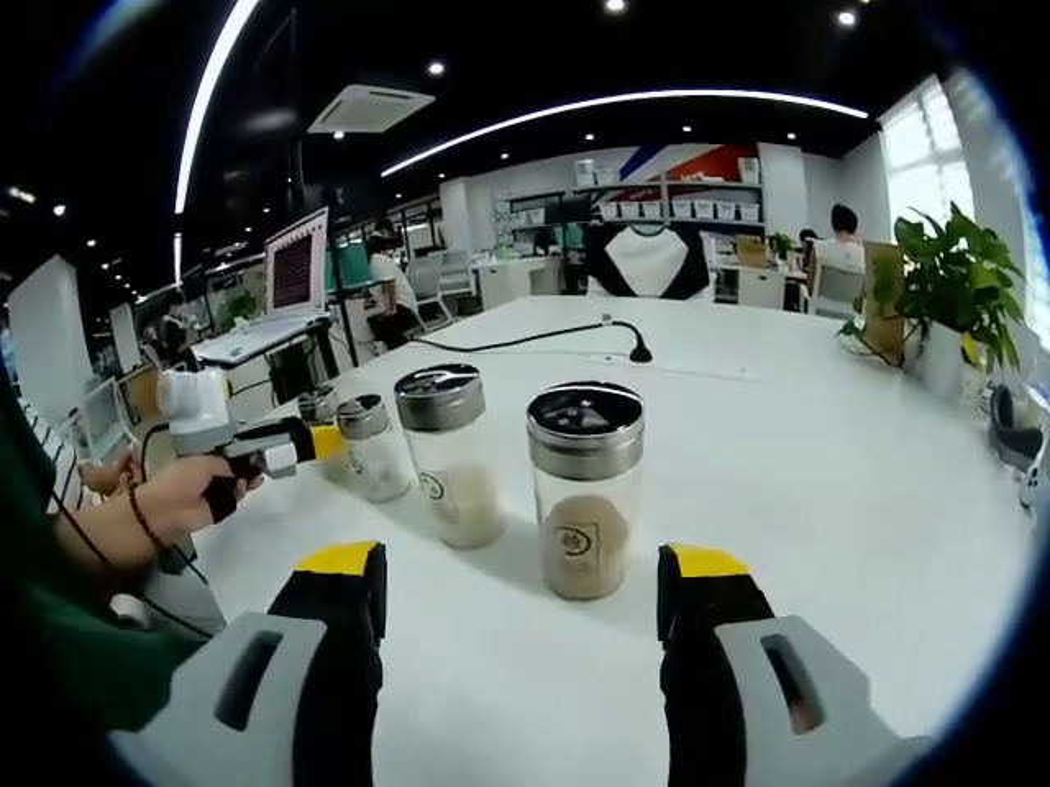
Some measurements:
### camera frame is x right, y down, z forward. where is the white-filled jar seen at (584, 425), in centimetres?
(2.5, 1.3, 13.9)

### From the gripper camera's point of view, where exactly is the small bottle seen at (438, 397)? Please answer with x, y, z in centimetres using the axes x right, y down, z forward.
(-4.5, 0.3, 18.4)

